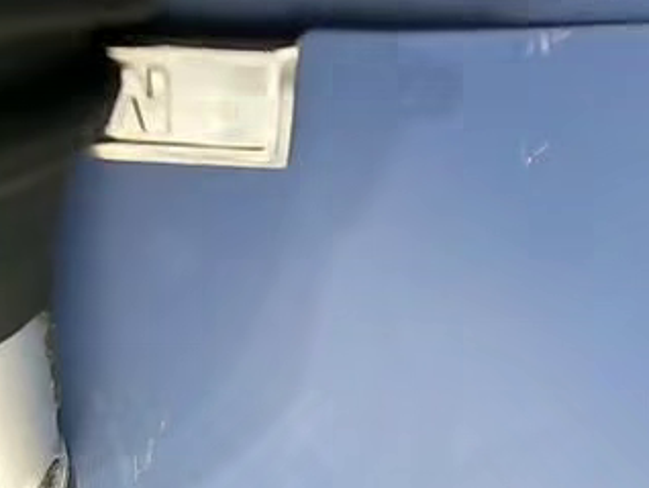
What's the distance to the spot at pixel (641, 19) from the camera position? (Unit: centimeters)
11.0 cm.
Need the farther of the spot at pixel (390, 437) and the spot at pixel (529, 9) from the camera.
The spot at pixel (390, 437).
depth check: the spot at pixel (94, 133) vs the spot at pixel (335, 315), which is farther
The spot at pixel (335, 315).
